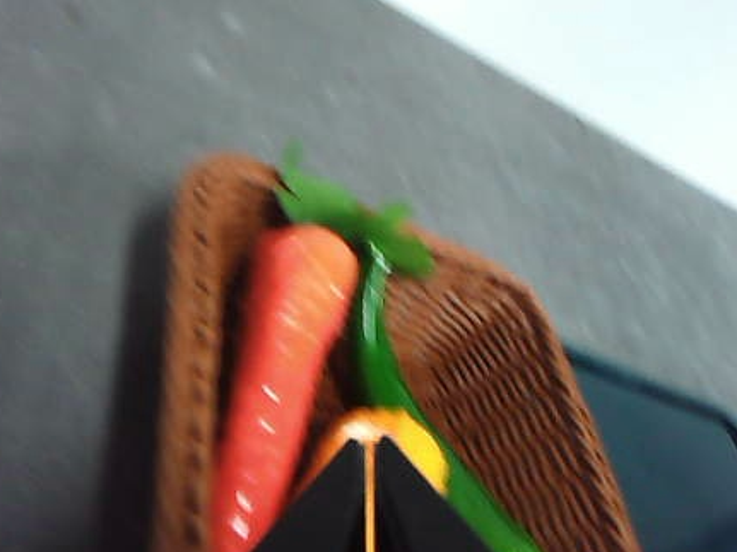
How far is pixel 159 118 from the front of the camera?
1.363 feet

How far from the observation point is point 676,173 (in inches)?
37.84

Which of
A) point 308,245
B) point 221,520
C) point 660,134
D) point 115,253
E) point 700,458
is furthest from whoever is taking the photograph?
point 660,134

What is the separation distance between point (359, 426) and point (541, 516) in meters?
0.101

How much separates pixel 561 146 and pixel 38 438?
2.048 feet

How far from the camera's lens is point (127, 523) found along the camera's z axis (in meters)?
0.263

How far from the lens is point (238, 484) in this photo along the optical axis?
0.829ft

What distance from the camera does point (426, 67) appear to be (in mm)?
701

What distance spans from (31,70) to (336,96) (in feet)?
0.742

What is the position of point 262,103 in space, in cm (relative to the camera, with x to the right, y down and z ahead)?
(-6.7, -10.9, 48.9)

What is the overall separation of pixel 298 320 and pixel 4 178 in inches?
5.70

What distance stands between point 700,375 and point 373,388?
15.36 inches

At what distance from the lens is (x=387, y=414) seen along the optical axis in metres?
0.289

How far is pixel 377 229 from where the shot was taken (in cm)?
33.7

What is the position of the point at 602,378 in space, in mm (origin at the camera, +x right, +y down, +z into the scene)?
(154, 67, 509)

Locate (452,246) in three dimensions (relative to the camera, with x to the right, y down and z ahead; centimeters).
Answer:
(4.1, -1.4, 37.5)

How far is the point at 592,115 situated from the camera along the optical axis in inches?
34.54

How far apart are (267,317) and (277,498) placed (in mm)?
65

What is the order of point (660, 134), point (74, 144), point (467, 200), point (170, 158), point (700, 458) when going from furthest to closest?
point (660, 134) > point (467, 200) > point (700, 458) > point (170, 158) > point (74, 144)

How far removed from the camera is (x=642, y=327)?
606 millimetres

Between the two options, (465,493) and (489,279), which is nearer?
(465,493)

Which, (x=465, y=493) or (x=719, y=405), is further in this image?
(x=719, y=405)

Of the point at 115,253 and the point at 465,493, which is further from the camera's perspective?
the point at 115,253
